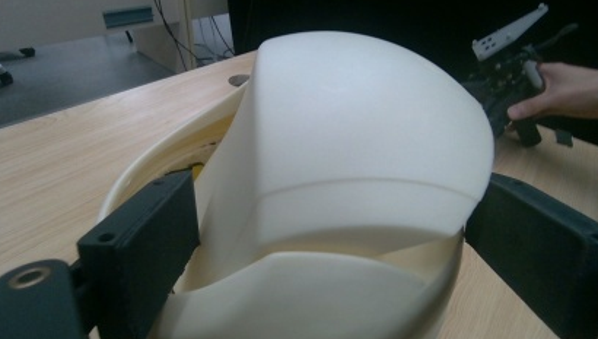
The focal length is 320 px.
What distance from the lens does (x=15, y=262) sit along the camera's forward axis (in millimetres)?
246

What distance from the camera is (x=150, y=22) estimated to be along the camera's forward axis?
143.1cm

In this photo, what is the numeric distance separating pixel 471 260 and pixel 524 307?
0.051 m

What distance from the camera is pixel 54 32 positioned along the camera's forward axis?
1185 mm

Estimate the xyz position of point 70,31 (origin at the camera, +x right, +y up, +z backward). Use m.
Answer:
(-0.888, 0.536, -1.221)

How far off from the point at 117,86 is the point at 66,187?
153.4cm

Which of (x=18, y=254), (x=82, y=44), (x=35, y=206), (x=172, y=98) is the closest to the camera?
(x=18, y=254)

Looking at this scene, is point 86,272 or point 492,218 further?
point 492,218

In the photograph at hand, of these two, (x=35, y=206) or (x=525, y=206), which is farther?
(x=35, y=206)

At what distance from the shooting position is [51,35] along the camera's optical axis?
3.875 feet

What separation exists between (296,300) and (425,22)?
4.291 feet

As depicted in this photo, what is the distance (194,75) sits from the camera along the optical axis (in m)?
0.516

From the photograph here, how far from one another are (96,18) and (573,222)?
1.603 meters

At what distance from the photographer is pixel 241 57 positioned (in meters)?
0.590

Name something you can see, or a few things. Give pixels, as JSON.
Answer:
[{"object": "white bowl", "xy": [355, 139]}]

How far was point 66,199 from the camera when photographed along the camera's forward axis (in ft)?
0.975

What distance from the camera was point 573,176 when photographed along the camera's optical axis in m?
0.413

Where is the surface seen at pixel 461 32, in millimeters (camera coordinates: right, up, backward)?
(558, 468, -1076)
